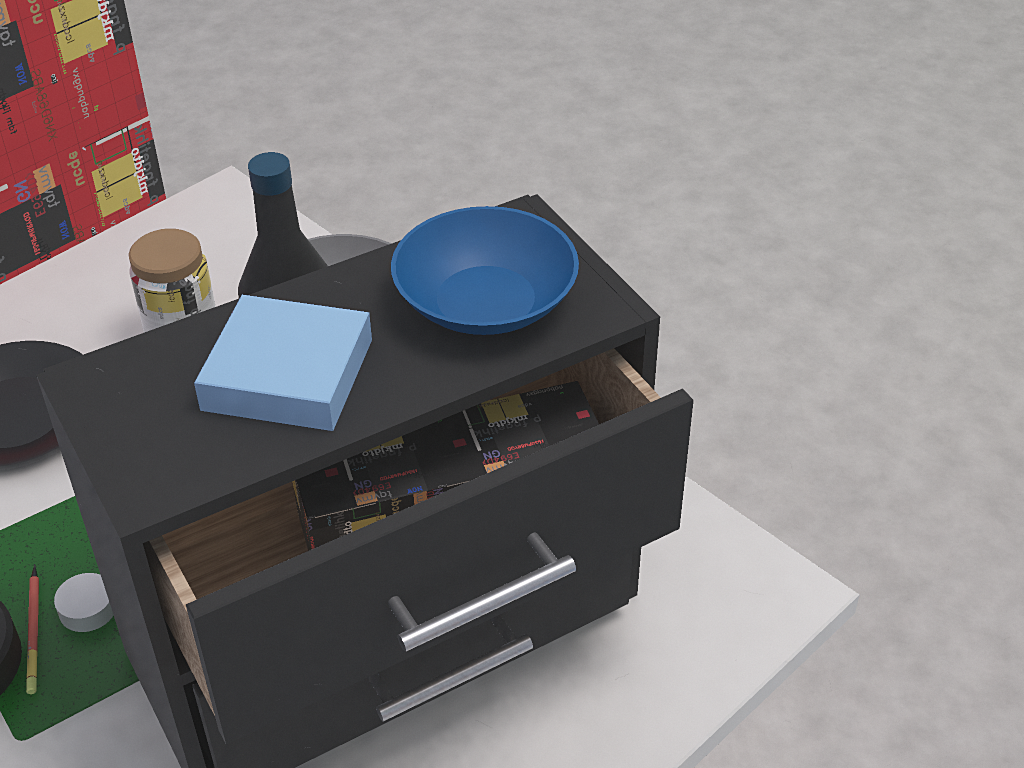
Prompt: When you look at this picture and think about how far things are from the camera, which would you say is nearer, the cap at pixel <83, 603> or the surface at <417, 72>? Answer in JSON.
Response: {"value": "cap at pixel <83, 603>"}

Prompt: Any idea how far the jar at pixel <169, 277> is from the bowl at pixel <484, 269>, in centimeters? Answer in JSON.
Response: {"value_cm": 40.3}

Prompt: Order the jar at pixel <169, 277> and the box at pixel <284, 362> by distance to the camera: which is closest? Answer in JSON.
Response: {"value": "box"}

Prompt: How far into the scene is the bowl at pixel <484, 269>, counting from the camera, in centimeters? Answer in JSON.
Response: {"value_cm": 98.0}

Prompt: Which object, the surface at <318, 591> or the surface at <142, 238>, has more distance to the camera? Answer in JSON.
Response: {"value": "surface at <142, 238>"}

